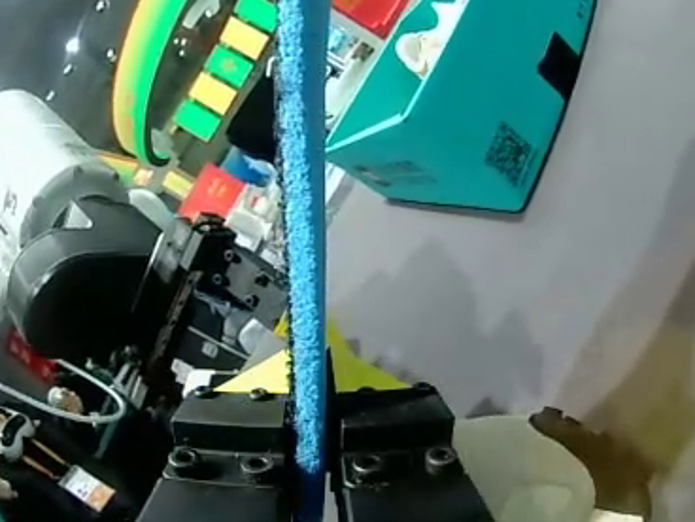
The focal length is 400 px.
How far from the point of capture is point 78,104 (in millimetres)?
6315

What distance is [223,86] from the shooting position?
7032 mm

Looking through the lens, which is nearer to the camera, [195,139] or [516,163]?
[516,163]

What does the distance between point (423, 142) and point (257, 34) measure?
8072 mm

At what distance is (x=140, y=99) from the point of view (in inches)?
264.21

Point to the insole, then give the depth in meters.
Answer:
(306, 148), 0.063 meters

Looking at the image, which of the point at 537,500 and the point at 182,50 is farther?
the point at 182,50

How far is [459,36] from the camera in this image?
11.38 inches

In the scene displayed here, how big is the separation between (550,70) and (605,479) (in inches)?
13.43

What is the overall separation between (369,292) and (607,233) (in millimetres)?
360

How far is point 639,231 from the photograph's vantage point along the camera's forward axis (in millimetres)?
208

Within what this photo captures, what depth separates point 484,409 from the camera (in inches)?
10.43

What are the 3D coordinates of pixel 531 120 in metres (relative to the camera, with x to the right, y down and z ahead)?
(0.170, -0.121, 0.320)

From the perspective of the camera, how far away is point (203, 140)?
739.1 cm

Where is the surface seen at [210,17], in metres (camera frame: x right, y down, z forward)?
(-2.735, -4.868, 6.676)

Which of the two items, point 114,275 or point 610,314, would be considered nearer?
point 114,275

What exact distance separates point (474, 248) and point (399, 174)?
0.139 meters

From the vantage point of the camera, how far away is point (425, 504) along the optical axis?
0.205 feet
